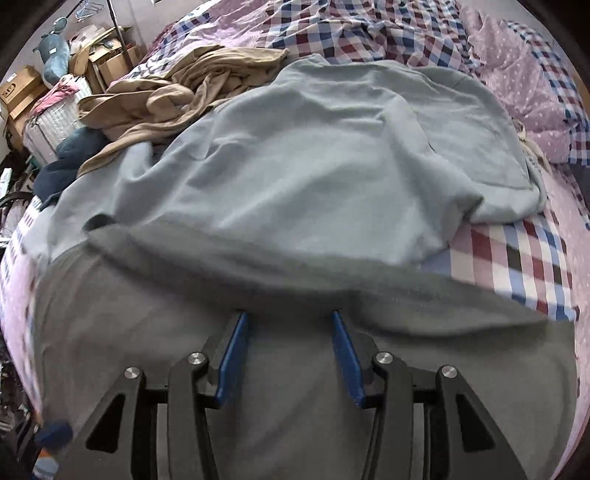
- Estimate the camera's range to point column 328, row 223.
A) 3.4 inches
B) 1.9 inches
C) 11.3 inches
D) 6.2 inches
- D
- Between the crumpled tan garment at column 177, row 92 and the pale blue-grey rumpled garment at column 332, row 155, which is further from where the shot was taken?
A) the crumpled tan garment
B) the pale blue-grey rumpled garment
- A
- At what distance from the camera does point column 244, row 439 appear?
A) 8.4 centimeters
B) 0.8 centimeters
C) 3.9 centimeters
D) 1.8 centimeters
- A
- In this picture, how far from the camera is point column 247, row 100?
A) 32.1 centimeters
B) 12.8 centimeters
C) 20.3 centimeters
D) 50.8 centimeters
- C
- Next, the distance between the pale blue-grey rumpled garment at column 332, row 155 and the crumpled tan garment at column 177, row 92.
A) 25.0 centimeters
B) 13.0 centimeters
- A
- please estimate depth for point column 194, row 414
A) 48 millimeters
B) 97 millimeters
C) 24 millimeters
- A
